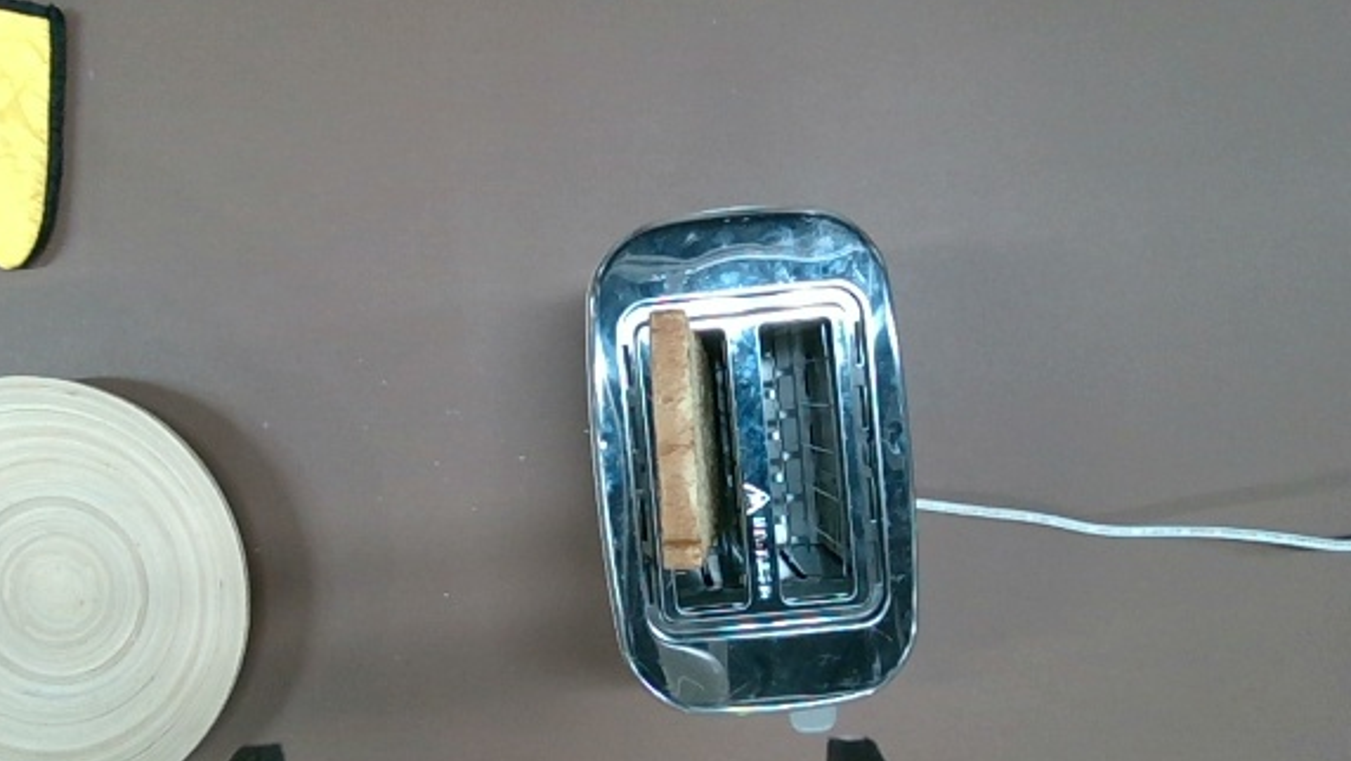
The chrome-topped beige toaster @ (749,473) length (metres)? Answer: ~0.246m
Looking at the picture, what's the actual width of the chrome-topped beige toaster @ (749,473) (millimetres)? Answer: ~156mm
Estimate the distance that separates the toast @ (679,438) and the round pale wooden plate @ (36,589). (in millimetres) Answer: ~504mm
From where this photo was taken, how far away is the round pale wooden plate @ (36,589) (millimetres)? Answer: ~635mm
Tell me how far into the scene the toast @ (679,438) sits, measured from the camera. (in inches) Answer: ~15.9in
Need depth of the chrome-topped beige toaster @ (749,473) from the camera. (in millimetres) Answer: ~446mm
